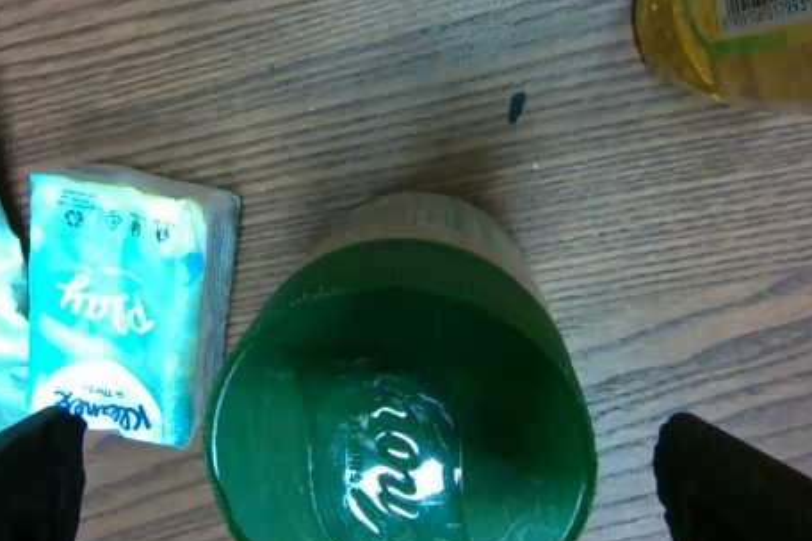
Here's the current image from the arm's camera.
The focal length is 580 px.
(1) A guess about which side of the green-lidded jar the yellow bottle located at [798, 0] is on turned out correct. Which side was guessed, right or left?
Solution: right
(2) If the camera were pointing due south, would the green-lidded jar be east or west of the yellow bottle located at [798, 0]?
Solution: east
